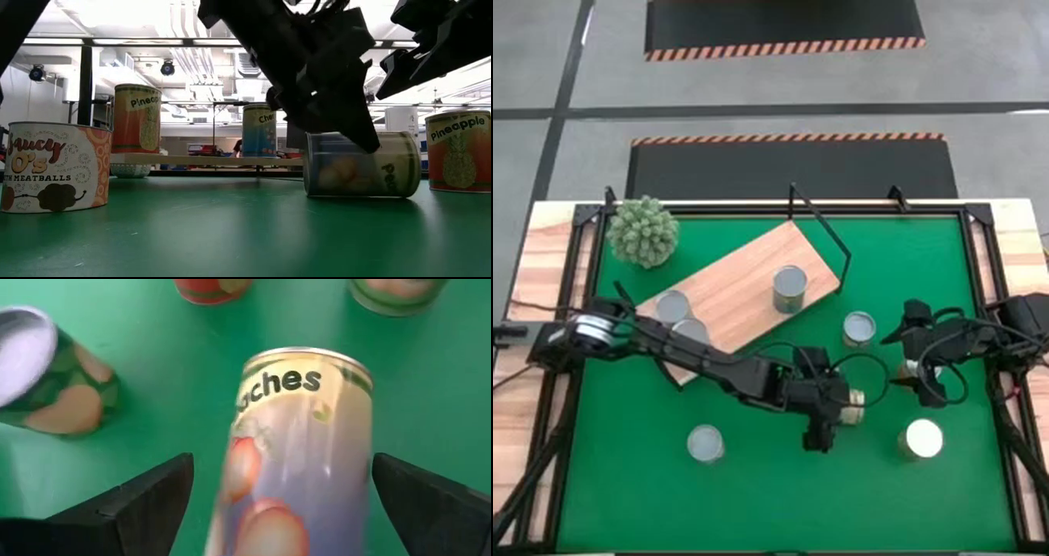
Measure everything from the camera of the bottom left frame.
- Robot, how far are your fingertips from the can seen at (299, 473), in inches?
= 0.6
